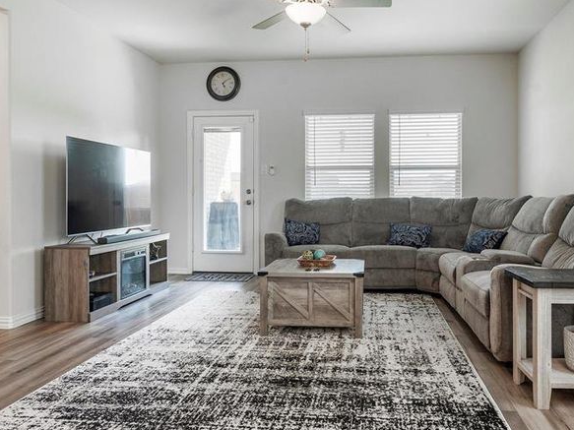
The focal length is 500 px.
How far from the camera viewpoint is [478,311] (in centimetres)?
327

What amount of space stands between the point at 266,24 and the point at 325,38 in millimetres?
1550

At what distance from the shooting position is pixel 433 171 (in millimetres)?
6121

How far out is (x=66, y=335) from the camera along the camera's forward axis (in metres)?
3.81

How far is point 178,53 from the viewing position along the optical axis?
617cm

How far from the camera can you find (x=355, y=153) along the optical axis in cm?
626

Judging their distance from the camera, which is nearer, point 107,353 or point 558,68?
point 107,353

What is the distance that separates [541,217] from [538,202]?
28 cm

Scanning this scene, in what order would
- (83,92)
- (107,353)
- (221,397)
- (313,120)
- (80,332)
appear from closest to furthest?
(221,397)
(107,353)
(80,332)
(83,92)
(313,120)

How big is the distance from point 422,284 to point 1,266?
3.79 meters

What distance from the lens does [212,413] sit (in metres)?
2.34

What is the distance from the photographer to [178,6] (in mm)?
4559

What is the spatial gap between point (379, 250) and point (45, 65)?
357 cm

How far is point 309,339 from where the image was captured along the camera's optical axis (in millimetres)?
3535

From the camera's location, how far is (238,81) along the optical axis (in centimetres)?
646

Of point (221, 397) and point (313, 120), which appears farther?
point (313, 120)

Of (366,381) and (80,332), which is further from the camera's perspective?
(80,332)

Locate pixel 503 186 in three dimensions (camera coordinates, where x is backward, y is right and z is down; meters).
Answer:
(-5.99, 2.65, -0.35)

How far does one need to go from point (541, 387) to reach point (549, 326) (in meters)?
0.29

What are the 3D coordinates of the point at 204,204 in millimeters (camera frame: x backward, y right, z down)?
(-6642, -1074, -147)

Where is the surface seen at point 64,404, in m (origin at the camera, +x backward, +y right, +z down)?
(-2.49, -1.06, 0.90)

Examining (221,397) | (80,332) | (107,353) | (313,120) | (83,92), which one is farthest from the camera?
(313,120)

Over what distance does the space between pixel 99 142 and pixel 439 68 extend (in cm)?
402
